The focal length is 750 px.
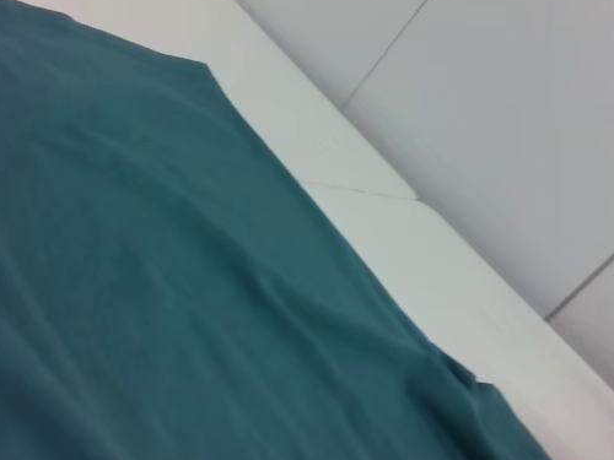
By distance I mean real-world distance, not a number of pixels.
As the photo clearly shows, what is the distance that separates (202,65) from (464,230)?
0.401m

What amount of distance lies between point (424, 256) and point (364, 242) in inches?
4.11

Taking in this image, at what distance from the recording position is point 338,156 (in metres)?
0.835

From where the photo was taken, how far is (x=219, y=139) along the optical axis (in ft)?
2.062

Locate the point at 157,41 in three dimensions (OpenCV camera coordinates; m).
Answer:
(-0.147, -0.187, 0.737)

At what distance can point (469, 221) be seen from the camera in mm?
935

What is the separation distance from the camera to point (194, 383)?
36.4cm

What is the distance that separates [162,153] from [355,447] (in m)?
0.251

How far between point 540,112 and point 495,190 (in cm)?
10.6

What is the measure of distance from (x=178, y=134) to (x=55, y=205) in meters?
0.192

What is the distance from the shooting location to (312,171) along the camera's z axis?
2.412ft

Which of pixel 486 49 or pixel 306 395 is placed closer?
pixel 306 395

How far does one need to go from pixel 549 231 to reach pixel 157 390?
649mm

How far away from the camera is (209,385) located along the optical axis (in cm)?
37.0

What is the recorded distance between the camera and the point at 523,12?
897 mm

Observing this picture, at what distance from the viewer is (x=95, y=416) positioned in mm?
301

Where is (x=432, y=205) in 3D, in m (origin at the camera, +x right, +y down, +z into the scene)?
(0.161, -0.032, 0.960)

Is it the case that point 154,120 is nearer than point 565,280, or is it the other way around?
point 154,120

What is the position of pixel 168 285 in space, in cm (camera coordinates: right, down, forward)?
(-7.7, 3.1, 41.4)

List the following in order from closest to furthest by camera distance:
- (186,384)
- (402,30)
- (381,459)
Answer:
(186,384), (381,459), (402,30)

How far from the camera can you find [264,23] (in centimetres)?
109.7

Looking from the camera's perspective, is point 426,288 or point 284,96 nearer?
point 426,288

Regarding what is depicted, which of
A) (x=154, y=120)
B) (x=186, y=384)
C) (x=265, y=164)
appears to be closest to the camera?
(x=186, y=384)
